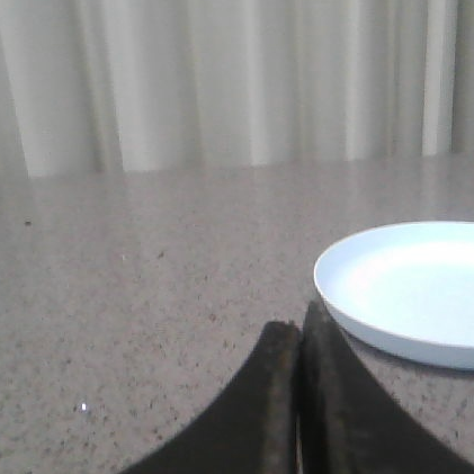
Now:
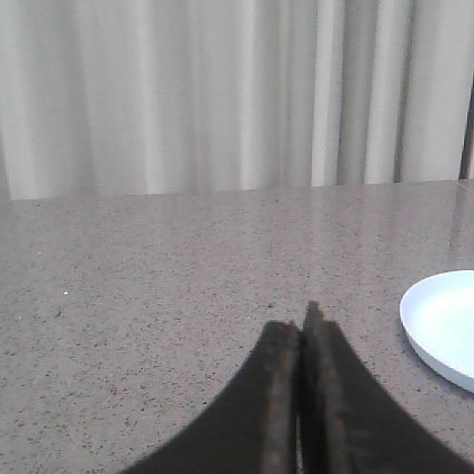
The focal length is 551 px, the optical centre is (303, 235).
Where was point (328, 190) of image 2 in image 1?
[441, 159]
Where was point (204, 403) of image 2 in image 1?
hidden
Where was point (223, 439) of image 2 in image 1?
on the gripper
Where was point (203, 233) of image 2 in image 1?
[307, 195]
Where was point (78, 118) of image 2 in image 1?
[186, 91]
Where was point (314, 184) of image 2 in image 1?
[425, 154]
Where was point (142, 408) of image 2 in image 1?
[243, 332]
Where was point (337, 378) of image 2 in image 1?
on the gripper
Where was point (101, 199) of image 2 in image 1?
[208, 172]
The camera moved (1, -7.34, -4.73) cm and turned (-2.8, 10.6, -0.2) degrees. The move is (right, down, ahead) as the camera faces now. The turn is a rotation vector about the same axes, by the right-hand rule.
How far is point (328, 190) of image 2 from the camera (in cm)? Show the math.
In image 1: (441, 159)
Lens distortion: small
Without the rotation = (441, 159) rotated by (2.8, -10.6, 0.2) degrees = (337, 134)
Parallax in y = 134 - 190 = -56 px
Pixels from centre = 134 - 235 = -101 px
Depth = (focal length · move down - pixels from centre · move ahead) / parallax = (551 · (-7.34) - (-101) · (-4.73)) / (-56) = (-4044.34 - 477.73) / (-56) = -4522.07 / (-56) = 80.8 cm
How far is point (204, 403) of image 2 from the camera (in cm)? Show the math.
In image 1: hidden, so can't triangulate
Depth ≈ 37.6 cm
